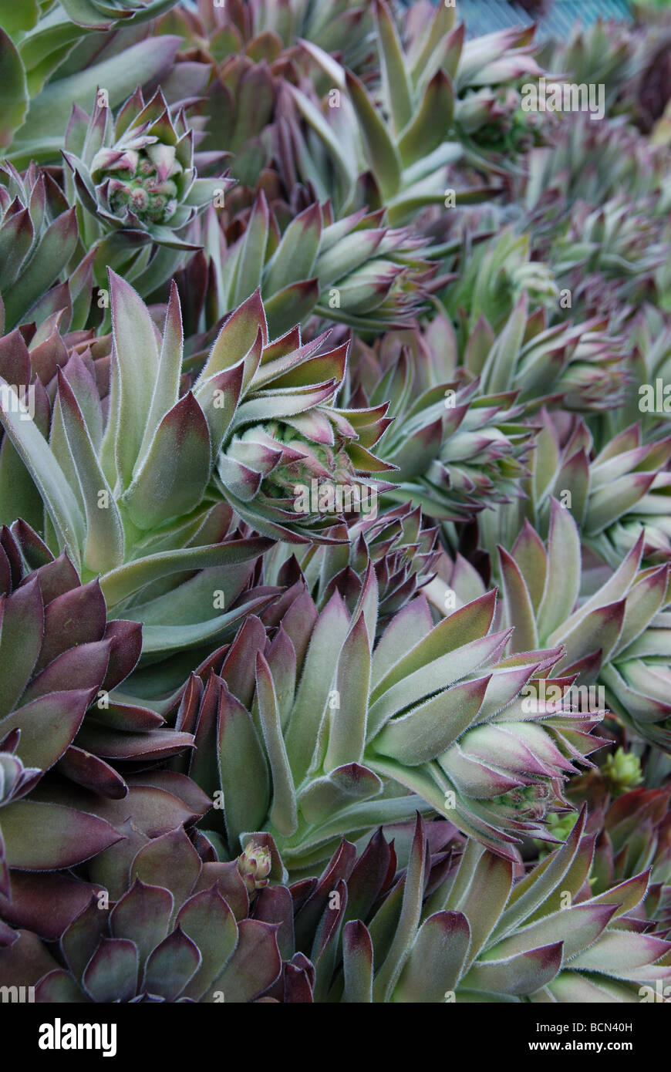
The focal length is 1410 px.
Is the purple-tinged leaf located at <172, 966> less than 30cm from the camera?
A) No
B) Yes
A
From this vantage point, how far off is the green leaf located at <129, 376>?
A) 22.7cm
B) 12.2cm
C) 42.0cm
C
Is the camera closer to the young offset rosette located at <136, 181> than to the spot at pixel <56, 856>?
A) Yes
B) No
B
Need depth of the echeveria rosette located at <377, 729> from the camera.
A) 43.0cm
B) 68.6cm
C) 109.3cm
A
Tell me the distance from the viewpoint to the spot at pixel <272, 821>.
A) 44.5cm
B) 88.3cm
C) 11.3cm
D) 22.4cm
A
